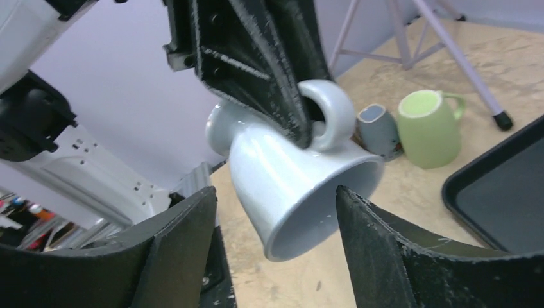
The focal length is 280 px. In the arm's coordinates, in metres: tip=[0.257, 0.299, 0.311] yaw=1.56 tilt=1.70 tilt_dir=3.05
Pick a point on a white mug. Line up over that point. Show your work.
White mug: pixel (288, 176)
Spot straight below the gripper: (273, 207)
Error right in the image ~ 0.018 m
Error up in the image ~ -0.003 m
Image right, in the arm's axes = (cos(yaw), sin(yaw)) = (cos(1.56), sin(1.56)) = (0.011, 1.000)
Image up, in the arm's axes = (-sin(yaw), cos(yaw)) = (-1.000, 0.011)
Move = error right * image right + error up * image up = 0.018 * (0.011, 1.000) + (-0.003) * (-1.000, 0.011) = (0.003, 0.018) m
Target = tip + move = (0.257, 0.299) + (0.003, 0.018) = (0.260, 0.317) m
Length of the move = sqrt(0.003**2 + 0.018**2) = 0.018 m
Lined up already (within 0.02 m)? 0.018 < 0.02, so yes
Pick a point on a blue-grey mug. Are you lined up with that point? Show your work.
Blue-grey mug: pixel (378, 134)
Spot straight below the gripper: (273, 207)
Error right in the image ~ 0.074 m
Error up in the image ~ 0.278 m
Image right, in the arm's axes = (cos(yaw), sin(yaw)) = (cos(1.56), sin(1.56)) = (0.011, 1.000)
Image up, in the arm's axes = (-sin(yaw), cos(yaw)) = (-1.000, 0.011)
Move = error right * image right + error up * image up = 0.074 * (0.011, 1.000) + 0.278 * (-1.000, 0.011) = (-0.277, 0.077) m
Target = tip + move = (0.257, 0.299) + (-0.277, 0.077) = (-0.020, 0.376) m
Length of the move = sqrt((-0.277)**2 + 0.077**2) = 0.288 m
Lined up (within 0.02 m)? 0.288 >= 0.02, so no
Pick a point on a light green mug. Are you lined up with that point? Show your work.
Light green mug: pixel (427, 119)
Spot straight below the gripper: (273, 207)
Error right in the image ~ 0.138 m
Error up in the image ~ 0.226 m
Image right, in the arm's axes = (cos(yaw), sin(yaw)) = (cos(1.56), sin(1.56)) = (0.011, 1.000)
Image up, in the arm's axes = (-sin(yaw), cos(yaw)) = (-1.000, 0.011)
Move = error right * image right + error up * image up = 0.138 * (0.011, 1.000) + 0.226 * (-1.000, 0.011) = (-0.224, 0.140) m
Target = tip + move = (0.257, 0.299) + (-0.224, 0.140) = (0.033, 0.439) m
Length of the move = sqrt((-0.224)**2 + 0.140**2) = 0.264 m
Lined up (within 0.02 m)? 0.264 >= 0.02, so no
